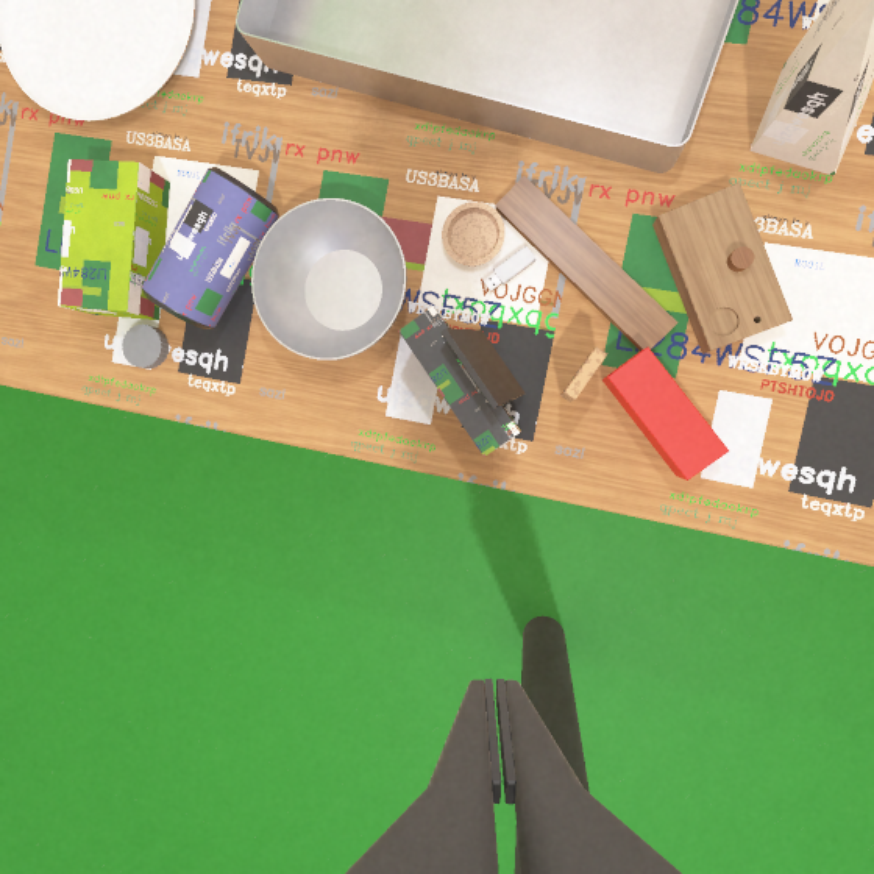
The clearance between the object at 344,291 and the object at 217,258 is 10 mm.
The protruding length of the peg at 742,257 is 11 mm.
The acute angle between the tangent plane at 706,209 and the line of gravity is 90 degrees.
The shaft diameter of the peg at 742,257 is 17 mm.
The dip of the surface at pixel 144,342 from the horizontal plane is 0 degrees.
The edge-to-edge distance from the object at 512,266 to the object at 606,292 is 5 mm.
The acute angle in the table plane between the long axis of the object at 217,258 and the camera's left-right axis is 57 degrees.
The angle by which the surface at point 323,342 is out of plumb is 43 degrees.
